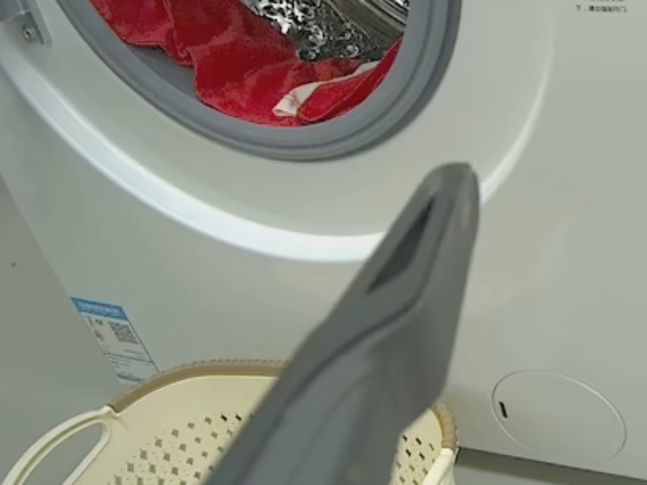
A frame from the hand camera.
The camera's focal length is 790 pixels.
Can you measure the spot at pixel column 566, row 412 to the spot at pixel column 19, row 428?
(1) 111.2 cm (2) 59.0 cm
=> (2) 59.0 cm
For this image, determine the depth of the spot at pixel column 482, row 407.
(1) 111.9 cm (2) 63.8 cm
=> (2) 63.8 cm
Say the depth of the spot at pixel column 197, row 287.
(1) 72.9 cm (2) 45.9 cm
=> (1) 72.9 cm
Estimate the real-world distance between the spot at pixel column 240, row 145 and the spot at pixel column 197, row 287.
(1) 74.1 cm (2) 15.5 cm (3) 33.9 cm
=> (2) 15.5 cm
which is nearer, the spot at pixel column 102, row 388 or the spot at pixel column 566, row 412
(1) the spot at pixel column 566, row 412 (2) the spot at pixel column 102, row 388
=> (1) the spot at pixel column 566, row 412
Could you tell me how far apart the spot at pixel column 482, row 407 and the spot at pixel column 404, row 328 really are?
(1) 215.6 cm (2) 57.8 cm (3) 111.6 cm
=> (2) 57.8 cm
